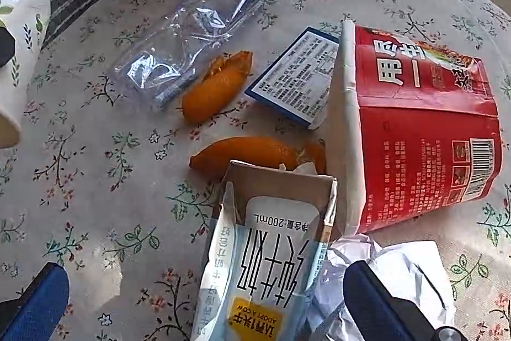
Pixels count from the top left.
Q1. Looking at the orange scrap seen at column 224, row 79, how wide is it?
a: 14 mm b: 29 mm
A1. b

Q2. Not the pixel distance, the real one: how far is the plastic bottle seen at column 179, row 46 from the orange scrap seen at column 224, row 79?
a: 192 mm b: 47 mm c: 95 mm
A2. b

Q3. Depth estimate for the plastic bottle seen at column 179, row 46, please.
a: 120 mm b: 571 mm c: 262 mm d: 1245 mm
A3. c

